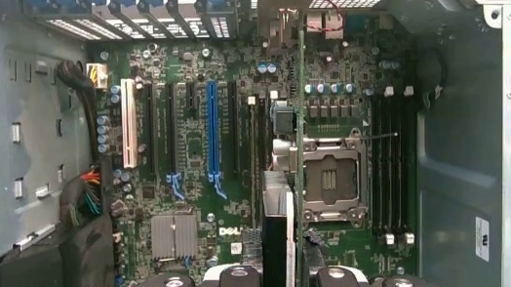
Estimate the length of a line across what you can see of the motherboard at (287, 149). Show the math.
Physical size ≈ 31.2 cm
Edges: (102, 161), (413, 142)
Apparent size = sqrt((413 - 102)^2 + (161 - 142)^2) = 312 px
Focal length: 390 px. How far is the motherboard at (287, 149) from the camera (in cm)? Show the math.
Depth = focal length * physical size / apparent size = 390 * 31.2 / 312 = 39.0 cm
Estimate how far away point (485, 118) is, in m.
0.28
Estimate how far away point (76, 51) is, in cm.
35.5
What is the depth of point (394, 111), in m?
0.39
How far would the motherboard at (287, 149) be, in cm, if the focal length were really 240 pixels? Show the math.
Depth = focal length * physical size / apparent size = 240 * 31.2 / 312 = 24.0 cm
